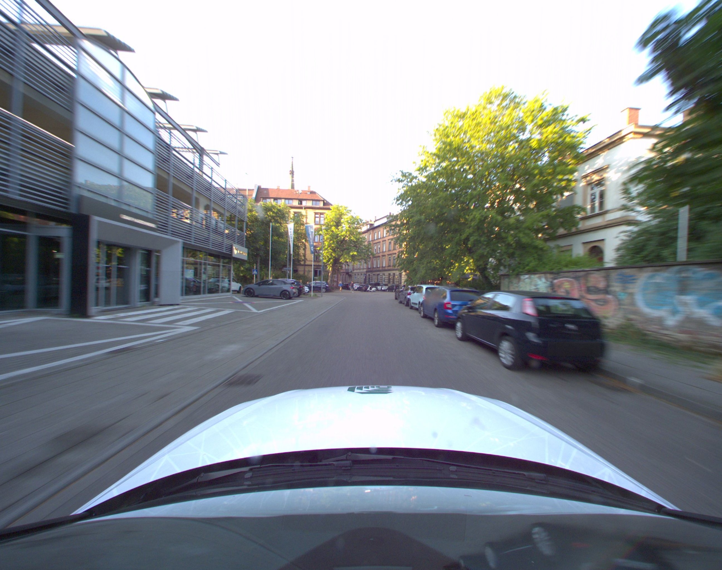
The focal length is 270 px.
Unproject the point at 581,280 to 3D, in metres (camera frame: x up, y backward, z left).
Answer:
(0.10, -9.53, -7.59)

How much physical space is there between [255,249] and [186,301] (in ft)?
43.3

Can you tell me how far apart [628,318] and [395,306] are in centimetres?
1233

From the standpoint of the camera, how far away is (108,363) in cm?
482

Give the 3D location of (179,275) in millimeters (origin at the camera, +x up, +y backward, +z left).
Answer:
(373, -12664, 8734)

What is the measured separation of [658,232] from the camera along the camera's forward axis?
32.0ft

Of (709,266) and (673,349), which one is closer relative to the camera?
(709,266)

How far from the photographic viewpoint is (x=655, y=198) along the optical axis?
5.28 meters

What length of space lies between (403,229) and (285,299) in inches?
416

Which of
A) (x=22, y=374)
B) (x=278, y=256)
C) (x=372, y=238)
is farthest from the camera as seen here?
(x=372, y=238)

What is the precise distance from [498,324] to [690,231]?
9422mm

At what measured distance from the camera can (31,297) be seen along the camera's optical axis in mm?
8413

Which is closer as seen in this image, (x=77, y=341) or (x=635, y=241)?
(x=77, y=341)

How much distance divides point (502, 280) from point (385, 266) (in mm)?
47400

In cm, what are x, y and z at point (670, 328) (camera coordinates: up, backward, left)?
(-108, -667, -751)

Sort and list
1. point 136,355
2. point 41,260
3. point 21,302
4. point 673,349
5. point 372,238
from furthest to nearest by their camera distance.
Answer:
point 372,238 → point 41,260 → point 21,302 → point 673,349 → point 136,355

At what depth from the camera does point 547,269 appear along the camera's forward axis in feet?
41.2

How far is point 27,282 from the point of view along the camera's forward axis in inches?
326

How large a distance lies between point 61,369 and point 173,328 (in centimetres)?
353

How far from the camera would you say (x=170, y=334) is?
7241 mm

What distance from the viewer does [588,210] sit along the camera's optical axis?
16.9 m

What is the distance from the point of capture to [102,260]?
954cm

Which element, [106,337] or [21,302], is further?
[21,302]
